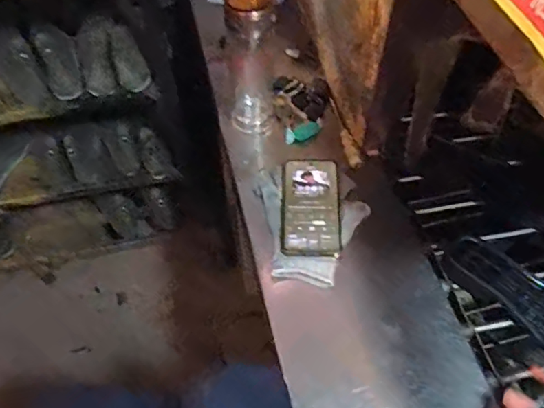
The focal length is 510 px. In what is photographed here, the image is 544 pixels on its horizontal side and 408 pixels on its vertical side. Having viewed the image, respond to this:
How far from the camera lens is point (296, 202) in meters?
0.685

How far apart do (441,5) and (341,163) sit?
244mm

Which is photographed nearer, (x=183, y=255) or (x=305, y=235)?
(x=305, y=235)

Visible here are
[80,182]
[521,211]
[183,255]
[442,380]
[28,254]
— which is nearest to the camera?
[442,380]

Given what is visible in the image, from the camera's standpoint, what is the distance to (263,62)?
0.848 metres

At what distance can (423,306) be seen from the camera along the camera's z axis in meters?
0.616

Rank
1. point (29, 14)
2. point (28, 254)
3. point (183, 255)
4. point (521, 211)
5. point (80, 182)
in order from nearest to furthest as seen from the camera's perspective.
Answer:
point (521, 211)
point (29, 14)
point (80, 182)
point (28, 254)
point (183, 255)

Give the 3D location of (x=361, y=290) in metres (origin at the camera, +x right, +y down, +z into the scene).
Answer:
(0.111, 0.108, 0.618)

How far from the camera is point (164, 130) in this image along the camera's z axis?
1149 mm

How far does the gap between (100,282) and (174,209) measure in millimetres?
303

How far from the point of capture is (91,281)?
1.426 m

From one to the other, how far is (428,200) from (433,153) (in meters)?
0.070

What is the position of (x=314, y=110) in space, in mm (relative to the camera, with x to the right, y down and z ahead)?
(68, -148, 817)

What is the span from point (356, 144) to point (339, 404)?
0.378m

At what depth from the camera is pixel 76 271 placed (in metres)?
1.402

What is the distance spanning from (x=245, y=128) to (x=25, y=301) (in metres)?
0.956

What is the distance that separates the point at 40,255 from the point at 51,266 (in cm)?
4.8

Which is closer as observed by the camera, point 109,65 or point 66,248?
point 109,65

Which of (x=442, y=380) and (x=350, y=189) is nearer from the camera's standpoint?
(x=442, y=380)

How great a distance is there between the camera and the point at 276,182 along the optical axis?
0.714m

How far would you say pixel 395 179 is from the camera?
755 millimetres

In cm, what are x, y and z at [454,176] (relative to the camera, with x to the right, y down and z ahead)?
(27.6, -4.0, 76.1)

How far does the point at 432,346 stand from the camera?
582 millimetres
